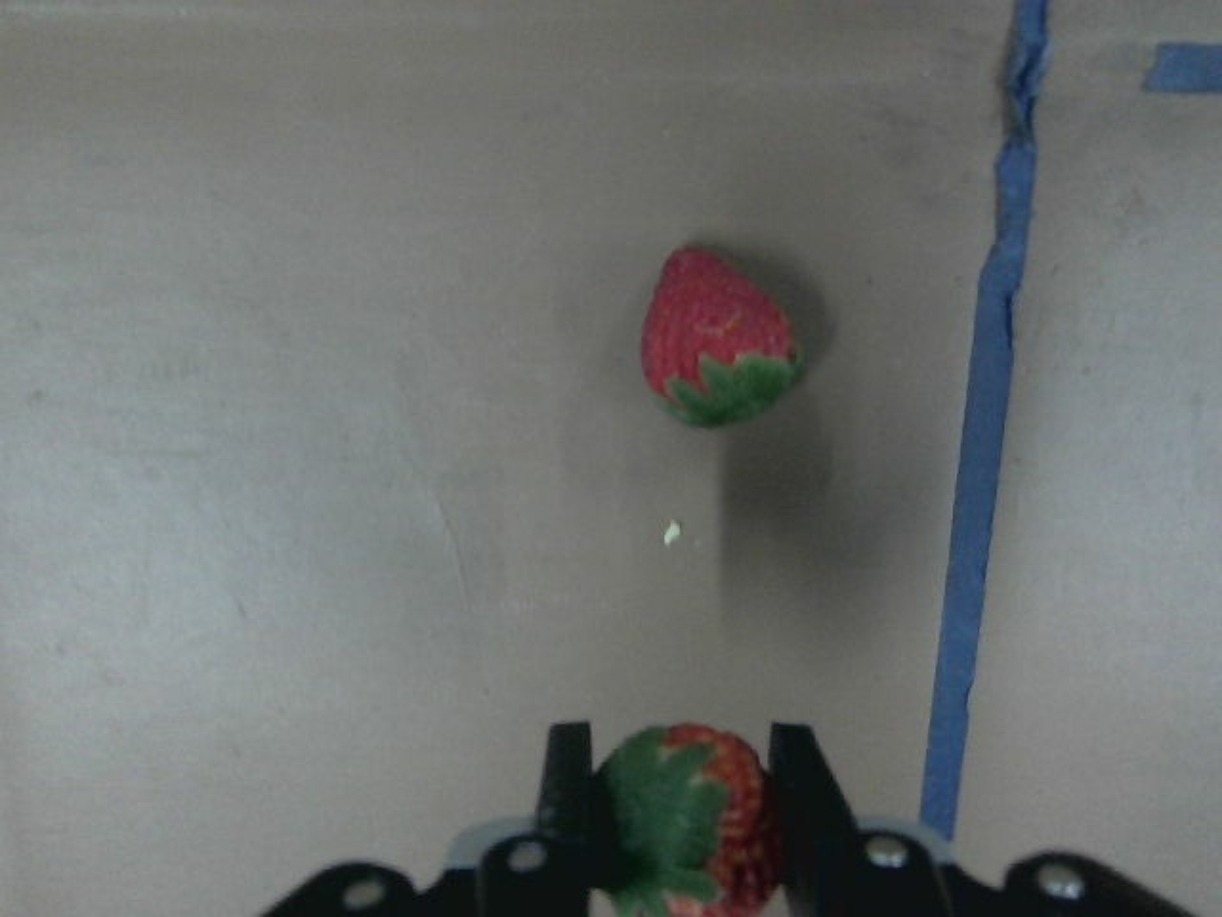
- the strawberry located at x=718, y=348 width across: 0.033 m.
